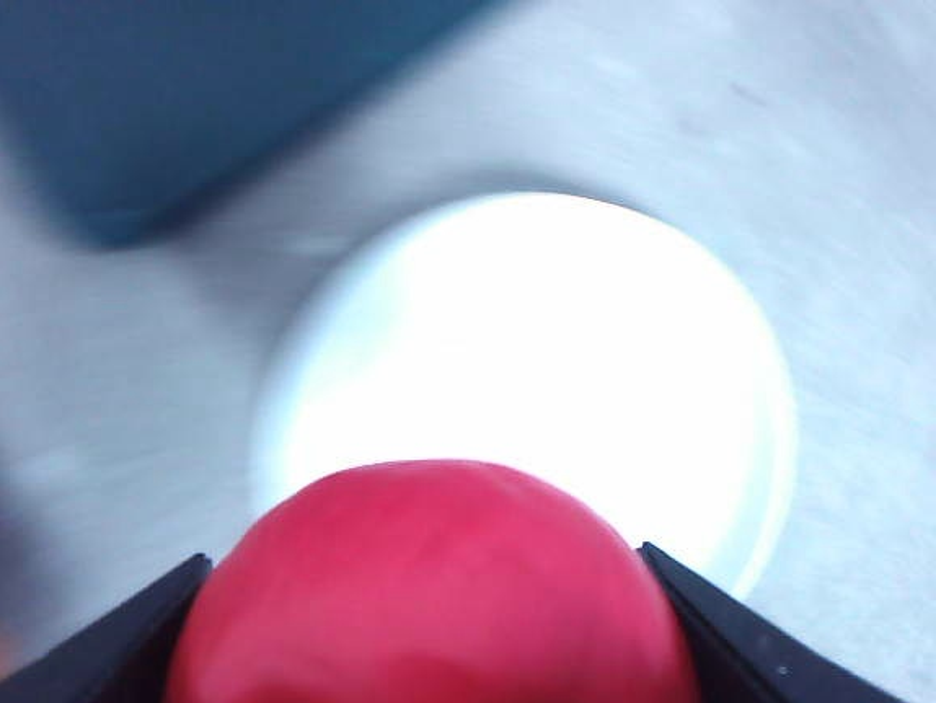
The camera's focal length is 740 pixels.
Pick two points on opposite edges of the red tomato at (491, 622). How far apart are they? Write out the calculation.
Actual size ~ 6.3 cm
Opposite edges: (186, 622), (675, 622)
Size in pixels = 675 - 186 = 489 px
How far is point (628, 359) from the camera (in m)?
0.28
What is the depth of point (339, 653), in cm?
8.1
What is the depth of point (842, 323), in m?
0.29
